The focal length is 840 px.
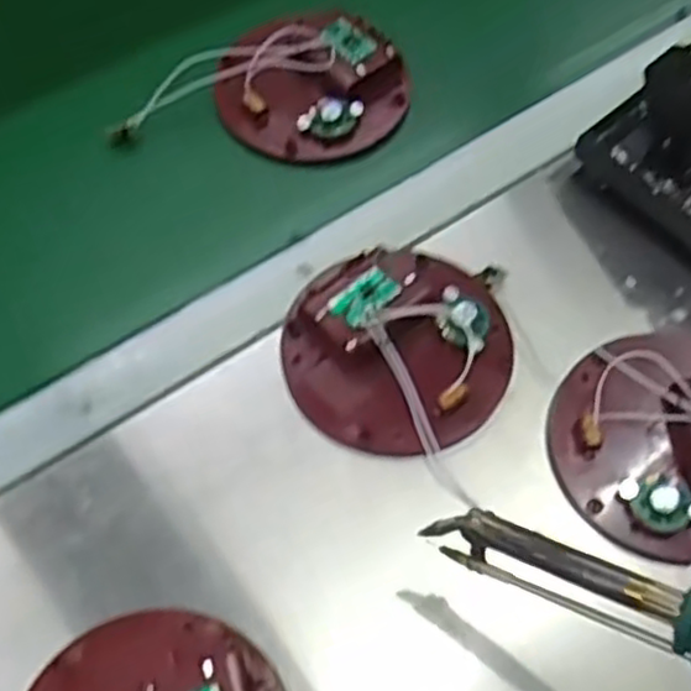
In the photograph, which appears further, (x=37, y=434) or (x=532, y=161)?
(x=532, y=161)

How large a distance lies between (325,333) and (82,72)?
33.39 inches

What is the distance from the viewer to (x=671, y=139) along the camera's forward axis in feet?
1.61

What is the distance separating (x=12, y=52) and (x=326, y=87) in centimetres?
70.6

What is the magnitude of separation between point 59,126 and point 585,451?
0.92 m

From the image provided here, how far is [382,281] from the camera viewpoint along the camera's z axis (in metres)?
0.46

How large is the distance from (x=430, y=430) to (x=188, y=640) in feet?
0.51

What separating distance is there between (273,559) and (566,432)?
708 millimetres

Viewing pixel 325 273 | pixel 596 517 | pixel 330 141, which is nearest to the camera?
pixel 596 517

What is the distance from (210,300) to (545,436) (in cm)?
20.0

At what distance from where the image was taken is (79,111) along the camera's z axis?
112.3cm

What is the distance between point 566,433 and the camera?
43.5 cm

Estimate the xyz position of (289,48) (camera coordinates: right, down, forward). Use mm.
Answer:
(-34, -186, 549)

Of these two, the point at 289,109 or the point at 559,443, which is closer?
the point at 559,443

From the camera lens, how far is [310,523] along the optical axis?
41.59 inches

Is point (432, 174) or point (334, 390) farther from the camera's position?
point (432, 174)

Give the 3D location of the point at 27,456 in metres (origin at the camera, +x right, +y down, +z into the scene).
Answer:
(-0.163, 0.058, 0.436)

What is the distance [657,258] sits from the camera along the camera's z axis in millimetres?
526

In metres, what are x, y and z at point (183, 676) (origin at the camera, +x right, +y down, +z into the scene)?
(-0.070, 0.143, 0.357)

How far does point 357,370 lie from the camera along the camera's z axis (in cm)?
44.4

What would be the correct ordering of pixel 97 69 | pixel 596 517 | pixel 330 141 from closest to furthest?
pixel 596 517
pixel 330 141
pixel 97 69

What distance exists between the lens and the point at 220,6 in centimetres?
115.8

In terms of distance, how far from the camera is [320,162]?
0.54 metres
